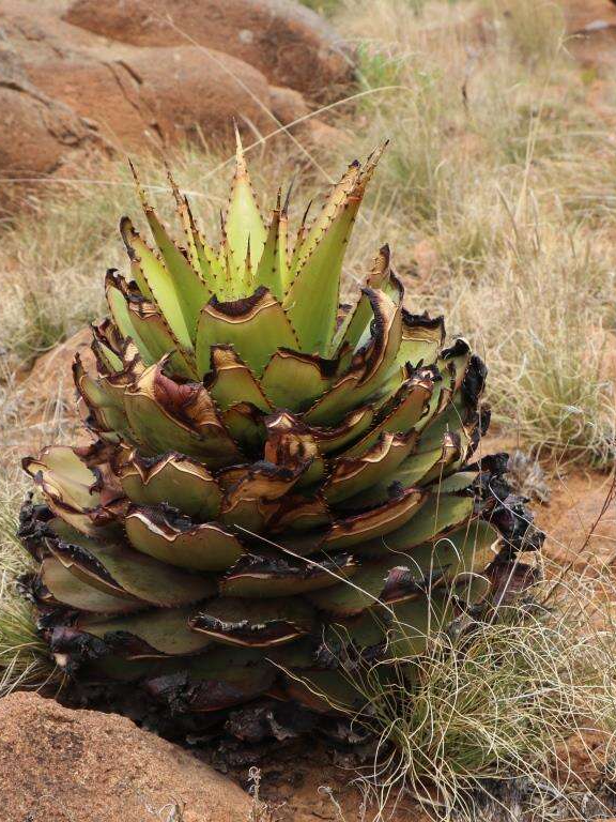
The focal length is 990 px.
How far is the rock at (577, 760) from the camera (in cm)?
204.5
